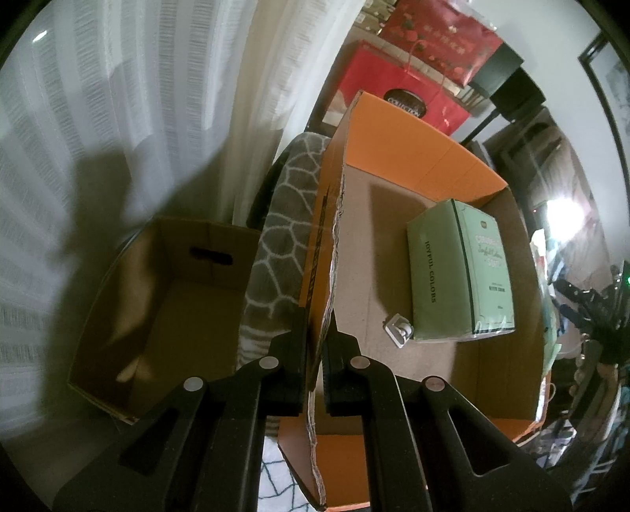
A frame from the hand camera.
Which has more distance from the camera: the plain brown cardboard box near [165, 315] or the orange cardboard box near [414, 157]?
That's the plain brown cardboard box.
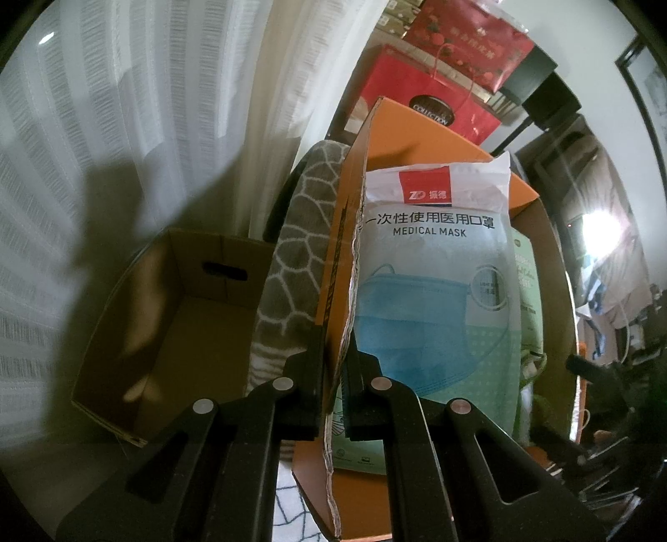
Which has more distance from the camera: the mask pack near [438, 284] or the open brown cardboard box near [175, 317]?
That's the open brown cardboard box.
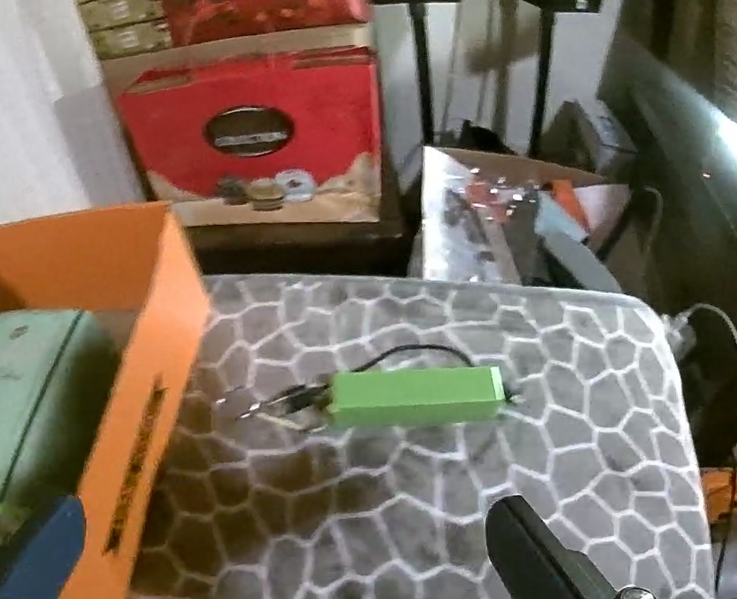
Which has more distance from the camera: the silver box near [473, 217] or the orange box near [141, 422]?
That's the silver box.
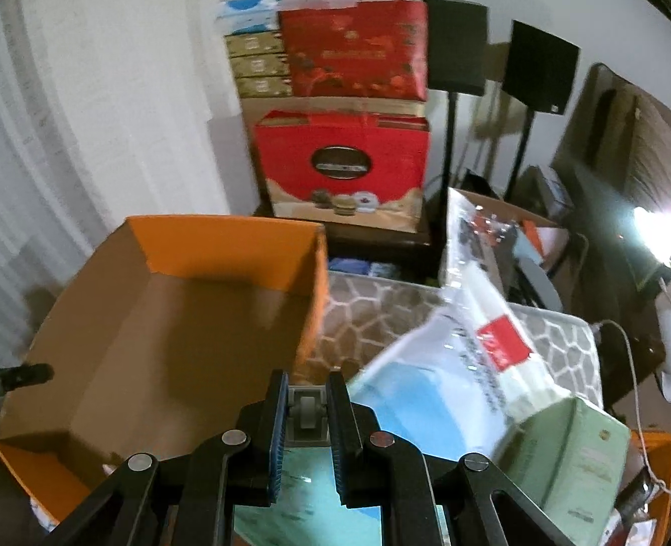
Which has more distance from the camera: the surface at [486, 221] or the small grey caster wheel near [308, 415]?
That's the surface at [486, 221].
